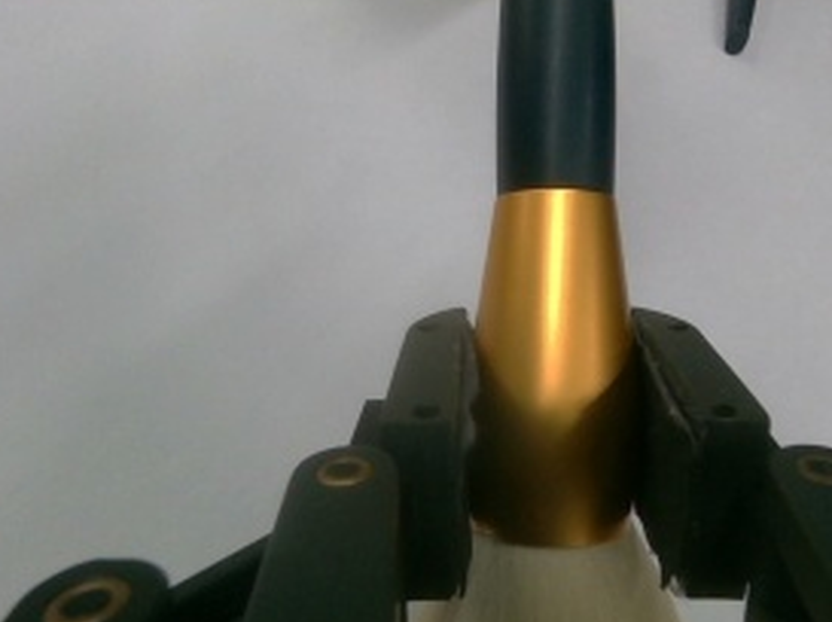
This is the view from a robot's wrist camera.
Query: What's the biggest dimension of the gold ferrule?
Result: Probably 42 mm.
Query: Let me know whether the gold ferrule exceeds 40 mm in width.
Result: No.
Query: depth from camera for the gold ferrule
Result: About 76 mm from the camera.
